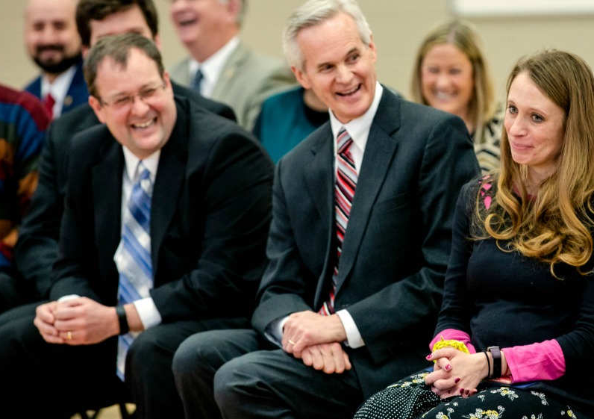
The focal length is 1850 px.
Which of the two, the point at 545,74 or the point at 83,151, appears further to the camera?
the point at 83,151

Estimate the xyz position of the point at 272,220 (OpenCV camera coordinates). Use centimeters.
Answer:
(-9, 4, 660)

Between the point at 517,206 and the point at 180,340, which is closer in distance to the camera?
the point at 517,206

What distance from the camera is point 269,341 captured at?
20.2 ft

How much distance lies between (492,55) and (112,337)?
10716mm

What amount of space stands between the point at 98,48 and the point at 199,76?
3.72m

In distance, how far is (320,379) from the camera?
220 inches

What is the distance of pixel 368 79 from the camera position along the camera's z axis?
239 inches

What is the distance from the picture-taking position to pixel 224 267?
651cm

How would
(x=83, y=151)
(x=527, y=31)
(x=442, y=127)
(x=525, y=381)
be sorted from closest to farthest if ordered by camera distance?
(x=525, y=381), (x=442, y=127), (x=83, y=151), (x=527, y=31)

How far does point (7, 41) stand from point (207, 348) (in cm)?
1128

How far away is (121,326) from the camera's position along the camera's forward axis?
256 inches

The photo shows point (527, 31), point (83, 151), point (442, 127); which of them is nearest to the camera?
point (442, 127)

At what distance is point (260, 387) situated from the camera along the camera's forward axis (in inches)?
214

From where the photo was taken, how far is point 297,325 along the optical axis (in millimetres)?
5698

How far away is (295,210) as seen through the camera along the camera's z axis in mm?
6145

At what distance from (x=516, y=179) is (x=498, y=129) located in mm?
3093

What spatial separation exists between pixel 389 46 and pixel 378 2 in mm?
447

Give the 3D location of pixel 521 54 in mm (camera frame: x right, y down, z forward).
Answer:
(2024, -1401, 16700)

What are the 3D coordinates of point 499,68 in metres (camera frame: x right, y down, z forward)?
(1.85, -1.28, 16.86)

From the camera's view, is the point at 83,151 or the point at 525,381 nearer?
the point at 525,381

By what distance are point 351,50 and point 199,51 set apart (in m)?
4.61

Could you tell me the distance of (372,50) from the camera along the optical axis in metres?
6.27
